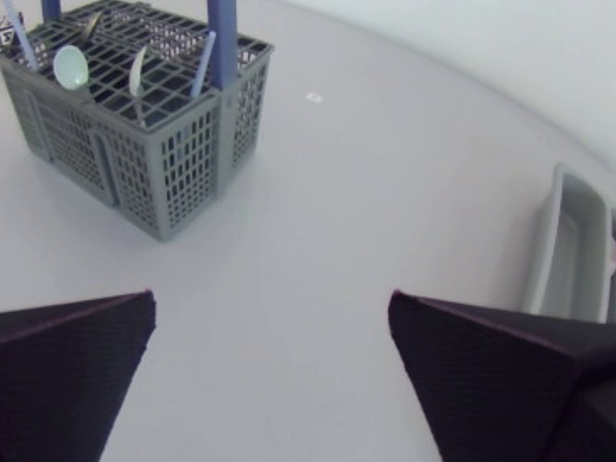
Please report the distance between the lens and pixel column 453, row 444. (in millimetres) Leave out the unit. 69
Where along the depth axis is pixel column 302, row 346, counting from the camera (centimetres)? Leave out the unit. 27.0
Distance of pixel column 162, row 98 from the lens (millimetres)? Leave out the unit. 223
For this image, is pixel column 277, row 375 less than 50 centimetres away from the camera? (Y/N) Y
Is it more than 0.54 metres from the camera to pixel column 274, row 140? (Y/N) N
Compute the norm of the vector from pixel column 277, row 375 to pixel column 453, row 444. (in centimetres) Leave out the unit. 19.9
